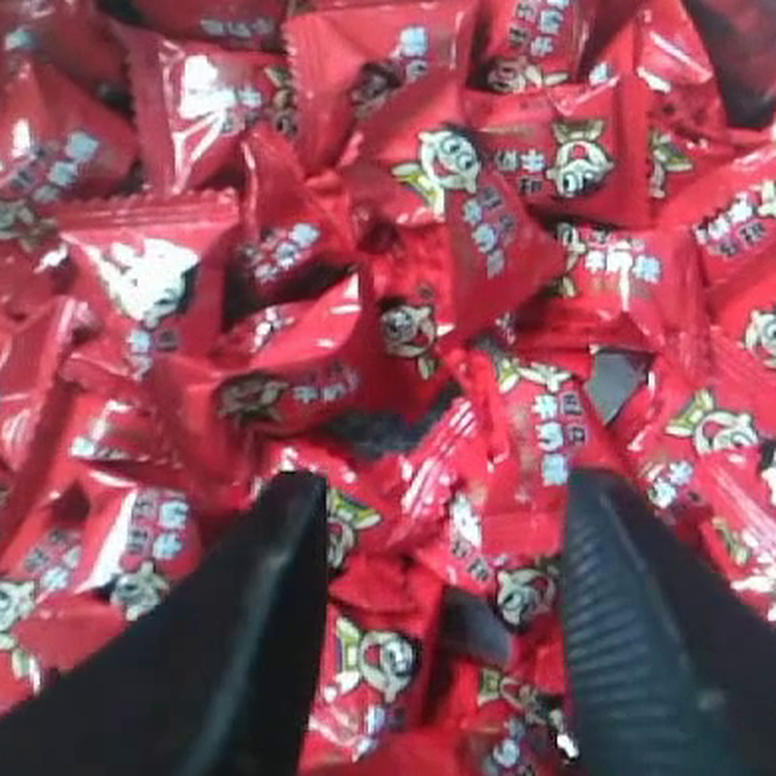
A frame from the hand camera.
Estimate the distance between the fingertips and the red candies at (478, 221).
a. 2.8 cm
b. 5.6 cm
b
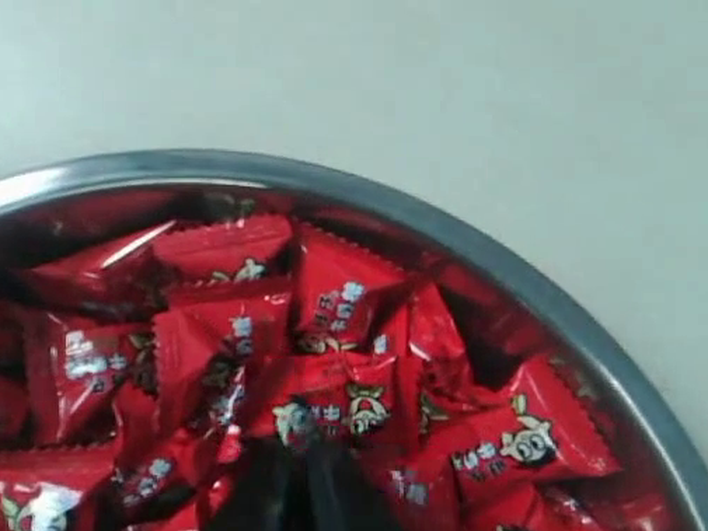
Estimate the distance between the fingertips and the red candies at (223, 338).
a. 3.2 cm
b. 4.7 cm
b
